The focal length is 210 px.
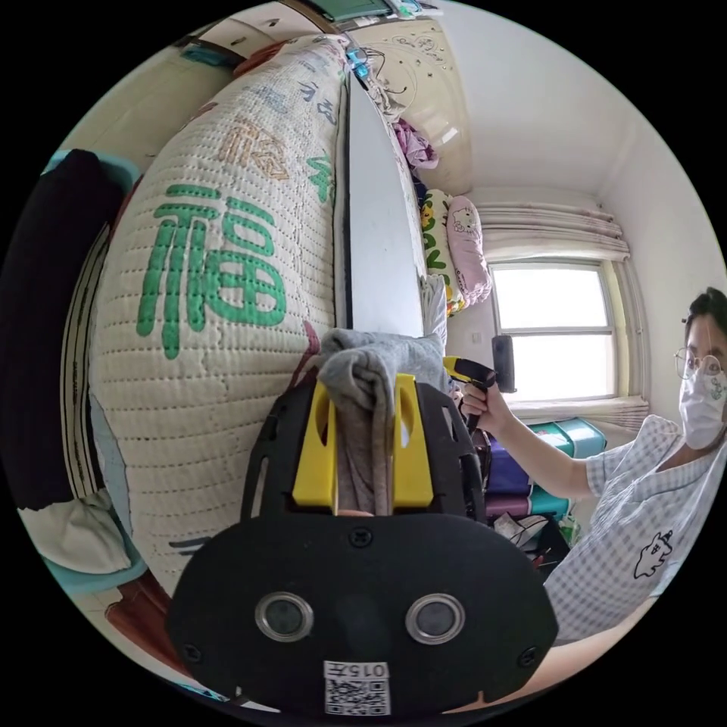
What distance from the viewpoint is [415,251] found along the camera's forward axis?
65.2 cm

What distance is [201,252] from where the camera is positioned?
0.070 meters

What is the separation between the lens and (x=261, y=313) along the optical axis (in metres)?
0.098

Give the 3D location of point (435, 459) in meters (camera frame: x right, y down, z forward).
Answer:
(0.025, 0.032, 0.071)

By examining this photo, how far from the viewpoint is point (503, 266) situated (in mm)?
1565

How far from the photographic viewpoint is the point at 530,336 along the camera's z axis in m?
1.536

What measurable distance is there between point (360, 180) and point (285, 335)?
25.7 cm

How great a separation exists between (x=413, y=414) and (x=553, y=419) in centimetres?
182.3

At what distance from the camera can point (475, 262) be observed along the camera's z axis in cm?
104.2

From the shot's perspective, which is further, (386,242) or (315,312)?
(386,242)

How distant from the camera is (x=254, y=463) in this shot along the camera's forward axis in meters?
0.070

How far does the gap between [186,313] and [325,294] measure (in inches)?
4.27

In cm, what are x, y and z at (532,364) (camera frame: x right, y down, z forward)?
(146.9, -5.7, 153.3)

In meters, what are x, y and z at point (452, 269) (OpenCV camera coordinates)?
(0.502, -0.589, 1.095)

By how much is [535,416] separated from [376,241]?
5.523ft

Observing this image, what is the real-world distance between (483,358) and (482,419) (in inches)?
55.27

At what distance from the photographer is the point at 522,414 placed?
4.276 feet

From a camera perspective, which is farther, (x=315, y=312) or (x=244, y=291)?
(x=315, y=312)

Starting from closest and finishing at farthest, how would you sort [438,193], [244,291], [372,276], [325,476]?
1. [325,476]
2. [244,291]
3. [372,276]
4. [438,193]

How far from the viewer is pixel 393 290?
12.00 inches

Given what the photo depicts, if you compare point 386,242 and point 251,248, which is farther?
point 386,242

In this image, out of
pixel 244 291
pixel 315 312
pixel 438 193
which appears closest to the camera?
pixel 244 291

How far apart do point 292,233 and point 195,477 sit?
15.4 centimetres
